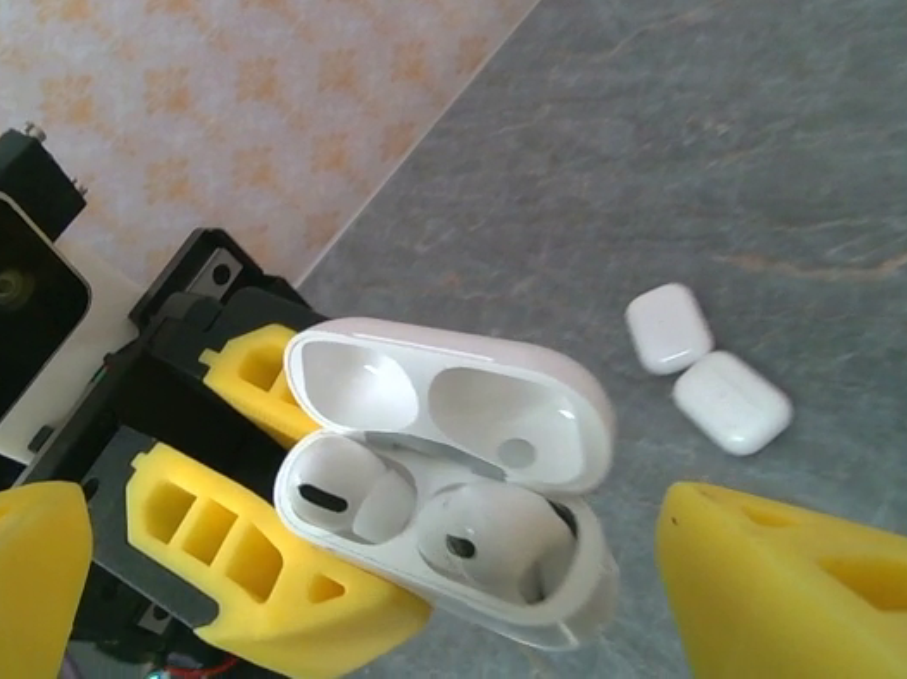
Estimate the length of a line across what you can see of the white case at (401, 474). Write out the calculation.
True size ≈ 5.0 cm
Opposite edges: (289, 456), (587, 504)
Size in pixels = sqrt((587 - 289)^2 + (504 - 456)^2) = 302 px
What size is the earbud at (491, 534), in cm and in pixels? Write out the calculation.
True size ≈ 2.3 cm
Opposite edges: (424, 506), (567, 566)
Size in pixels = sqrt((567 - 424)^2 + (566 - 506)^2) = 155 px
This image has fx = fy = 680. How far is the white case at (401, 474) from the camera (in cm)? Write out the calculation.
Distance from the camera = focal length * true size / size in pixels = 680 * 5.0 / 302 = 11.3 cm
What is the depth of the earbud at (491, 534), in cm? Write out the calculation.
Distance from the camera = focal length * true size / size in pixels = 680 * 2.3 / 155 = 10.1 cm
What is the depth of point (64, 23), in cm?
60.6
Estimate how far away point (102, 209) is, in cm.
68.4
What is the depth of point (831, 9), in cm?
51.0
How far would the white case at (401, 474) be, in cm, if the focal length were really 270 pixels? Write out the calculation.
Distance from the camera = focal length * true size / size in pixels = 270 * 5.0 / 302 = 4.5 cm
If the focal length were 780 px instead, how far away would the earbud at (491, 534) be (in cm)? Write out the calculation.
Distance from the camera = focal length * true size / size in pixels = 780 * 2.3 / 155 = 11.6 cm
